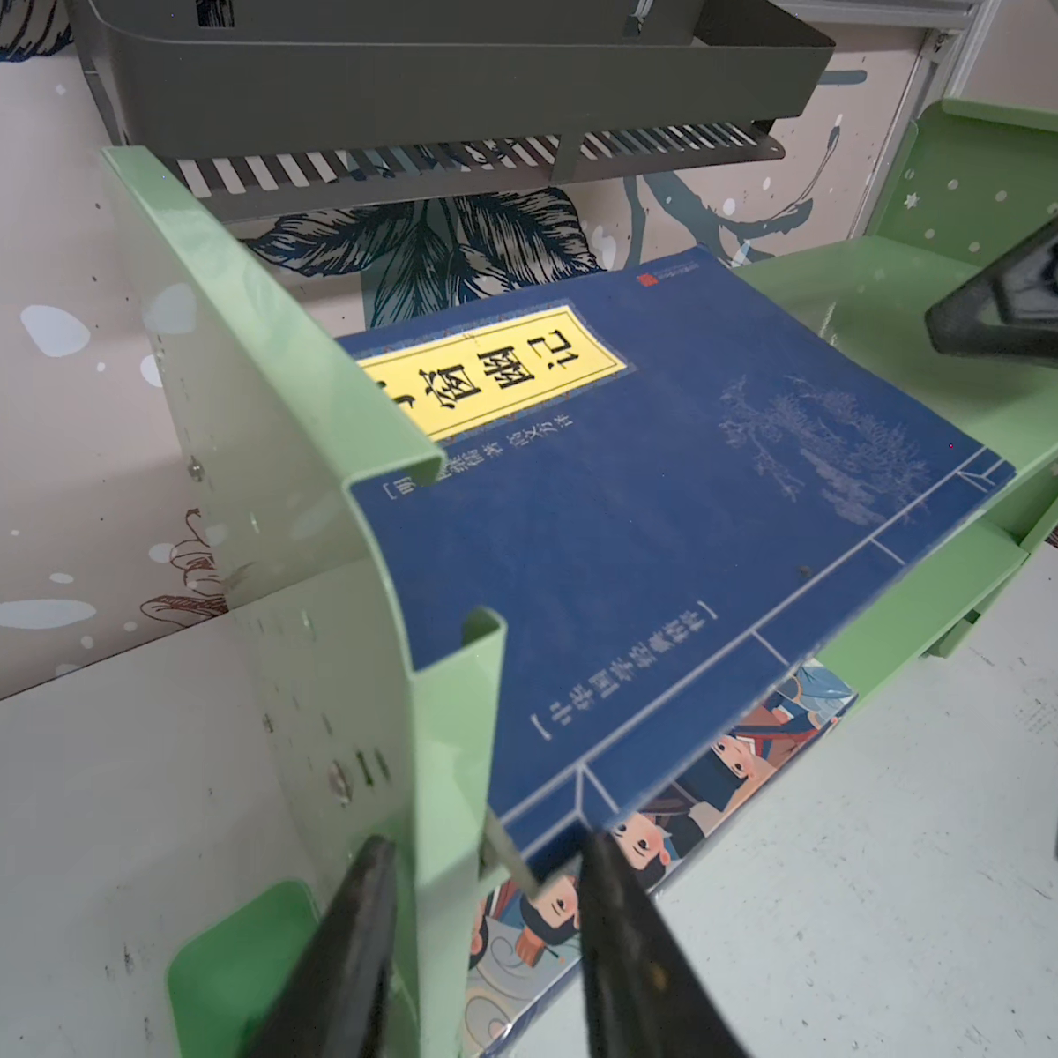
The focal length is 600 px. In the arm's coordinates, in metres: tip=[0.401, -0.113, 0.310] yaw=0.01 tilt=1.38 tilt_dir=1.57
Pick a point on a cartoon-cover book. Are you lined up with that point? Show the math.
Cartoon-cover book: pixel (525, 949)
Spot straight below the gripper: (479, 860)
Error right in the image ~ 0.021 m
Error up in the image ~ 0.036 m (as if seen from straight overhead; perspective puts the point's pixel below the landing spot)
Image right, in the arm's axes = (cos(yaw), sin(yaw)) = (cos(0.01), sin(0.01)) = (1.000, 0.010)
Image up, in the arm's axes = (-sin(yaw), cos(yaw)) = (-0.010, 1.000)
Move = error right * image right + error up * image up = 0.021 * (1.000, 0.010) + 0.036 * (-0.010, 1.000) = (0.021, 0.036) m
Goal = tip + move = (0.401, -0.113) + (0.021, 0.036) = (0.422, -0.077) m
Distance to move = sqrt(0.021**2 + 0.036**2) = 0.042 m
Lined up (within 0.02 m)? 0.042 >= 0.02, so no
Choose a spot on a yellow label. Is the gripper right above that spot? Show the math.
Yellow label: pixel (461, 380)
Spot straight below the gripper: (479, 860)
Error right in the image ~ -0.004 m
Error up in the image ~ 0.112 m
Image right, in the arm's axes = (cos(yaw), sin(yaw)) = (cos(0.01), sin(0.01)) = (1.000, 0.010)
Image up, in the arm's axes = (-sin(yaw), cos(yaw)) = (-0.010, 1.000)
Move = error right * image right + error up * image up = -0.004 * (1.000, 0.010) + 0.112 * (-0.010, 1.000) = (-0.005, 0.112) m
Goal = tip + move = (0.401, -0.113) + (-0.005, 0.112) = (0.396, -0.001) m
Distance to move = sqrt((-0.005)**2 + 0.112**2) = 0.112 m
Lined up (within 0.02 m)? 0.112 >= 0.02, so no
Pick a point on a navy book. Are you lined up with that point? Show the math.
Navy book: pixel (696, 487)
Spot straight below the gripper: (479, 860)
Error right in the image ~ 0.056 m
Error up in the image ~ 0.079 m
Image right, in the arm's axes = (cos(yaw), sin(yaw)) = (cos(0.01), sin(0.01)) = (1.000, 0.010)
Image up, in the arm's axes = (-sin(yaw), cos(yaw)) = (-0.010, 1.000)
Move = error right * image right + error up * image up = 0.056 * (1.000, 0.010) + 0.079 * (-0.010, 1.000) = (0.055, 0.080) m
Goal = tip + move = (0.401, -0.113) + (0.055, 0.080) = (0.456, -0.033) m
Distance to move = sqrt(0.055**2 + 0.080**2) = 0.097 m
Lined up (within 0.02 m)? 0.097 >= 0.02, so no
